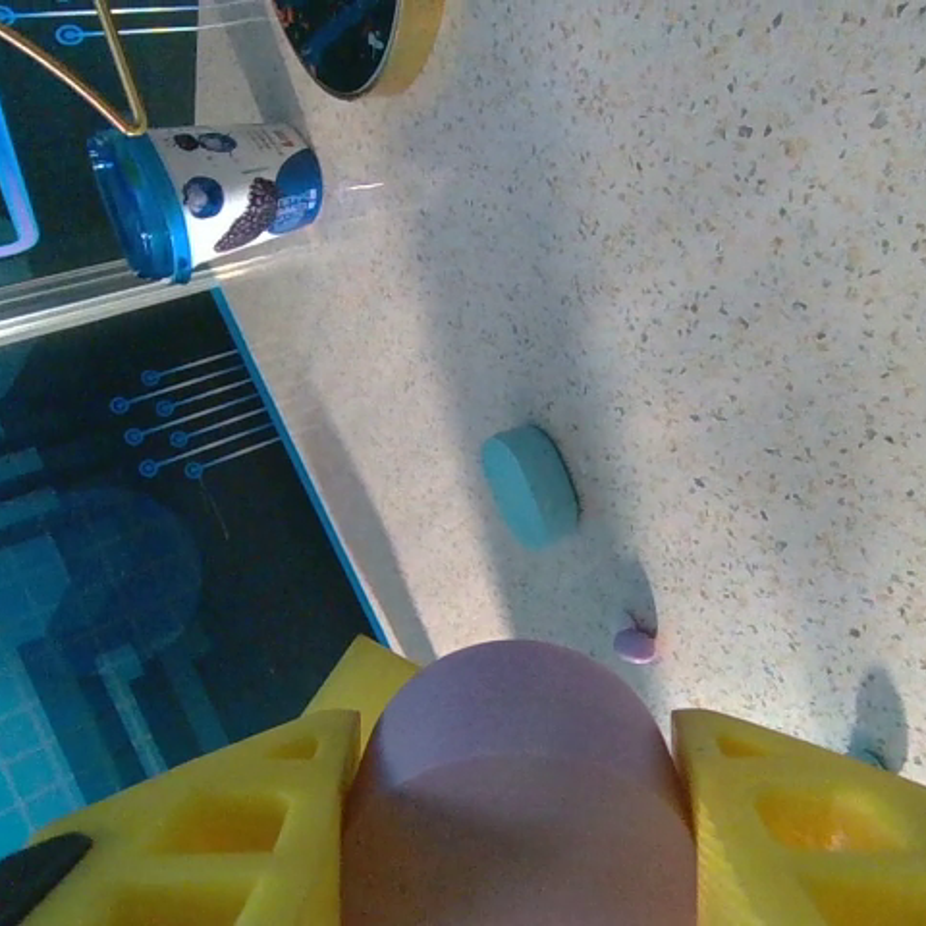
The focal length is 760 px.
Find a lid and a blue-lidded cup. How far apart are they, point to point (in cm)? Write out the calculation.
Lid: pixel (132, 178), depth ≈ 41.5 cm
Blue-lidded cup: pixel (191, 193), depth ≈ 41.3 cm
Offset across the image ≈ 3.5 cm
Depth offset = 41.5 - 41.3 = 0.2 cm
Total distance = √(offset across the image² + depth offset²) = √(3.5² + 0.2²) = 3.5 cm
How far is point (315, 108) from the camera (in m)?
0.436
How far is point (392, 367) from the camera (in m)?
0.483
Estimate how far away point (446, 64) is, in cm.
31.7
